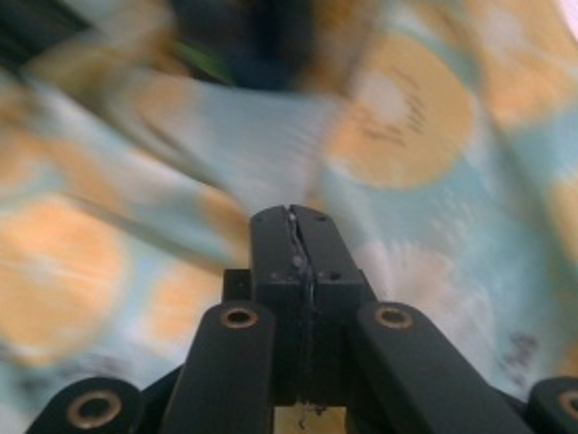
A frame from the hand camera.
Give me the range from the camera to the point at (311, 224). Answer in inches. Tell me briefly.
I'd estimate 4.0 inches.
the depth at the point at (115, 299) in inches? Tell me briefly.
I'd say 5.2 inches.
Distance of the point at (84, 3) relative to the point at (1, 253) in inches? Tell me briefly.
Roughly 3.3 inches in a straight line.
How far from the camera would you say the point at (551, 63) is in inches? Tell me briefly.
Depth: 4.0 inches.
Determine whether the point at (84, 3) or the point at (326, 364) is closer to the camera. Tell me briefly.
The point at (326, 364) sits closer.
How far does the point at (547, 410) lie from the point of view of this shot in inches? Tell me briefly.
The camera is 2.2 inches from the point at (547, 410).
How far away does the point at (1, 253) sit from the point where this was shot in inches? Tell me briefly.
Around 5.3 inches.
